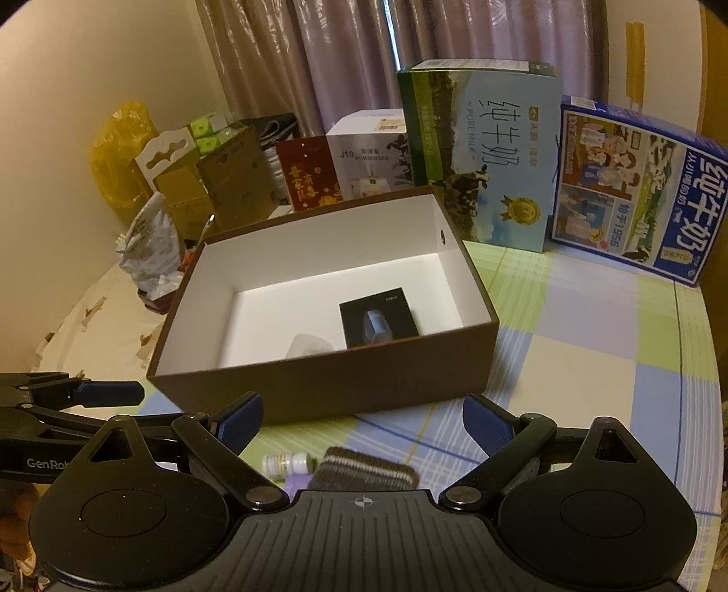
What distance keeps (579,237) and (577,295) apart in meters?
0.110

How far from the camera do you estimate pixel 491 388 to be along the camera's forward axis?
34.8 centimetres

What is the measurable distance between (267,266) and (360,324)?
204 millimetres

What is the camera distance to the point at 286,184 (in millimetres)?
582

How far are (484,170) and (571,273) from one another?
19.5cm

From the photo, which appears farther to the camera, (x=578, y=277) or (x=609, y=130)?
(x=578, y=277)

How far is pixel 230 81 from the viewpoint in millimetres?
1434

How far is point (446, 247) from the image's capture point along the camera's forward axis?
425mm

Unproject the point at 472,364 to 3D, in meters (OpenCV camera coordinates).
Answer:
(0.101, 0.046, 0.302)

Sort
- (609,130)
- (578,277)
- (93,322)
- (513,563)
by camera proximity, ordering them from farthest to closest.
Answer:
(93,322)
(578,277)
(609,130)
(513,563)

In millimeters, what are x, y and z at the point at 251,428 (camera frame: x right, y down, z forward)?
(-41, 42, 116)

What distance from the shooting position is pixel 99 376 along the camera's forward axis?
874 mm

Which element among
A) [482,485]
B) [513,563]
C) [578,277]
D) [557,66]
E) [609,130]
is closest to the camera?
[513,563]

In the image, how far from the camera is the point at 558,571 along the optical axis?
34mm

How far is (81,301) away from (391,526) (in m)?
1.828

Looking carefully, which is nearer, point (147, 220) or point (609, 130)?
point (609, 130)

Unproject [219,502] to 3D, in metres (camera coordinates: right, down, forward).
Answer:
(-0.027, 0.035, 0.052)

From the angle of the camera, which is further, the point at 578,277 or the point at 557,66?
the point at 557,66

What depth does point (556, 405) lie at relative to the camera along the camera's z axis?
31.4 centimetres

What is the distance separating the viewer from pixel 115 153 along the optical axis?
3.427ft

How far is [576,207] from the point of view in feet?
1.360

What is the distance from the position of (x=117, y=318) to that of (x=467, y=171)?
1.290 metres

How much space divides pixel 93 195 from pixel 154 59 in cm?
77.1
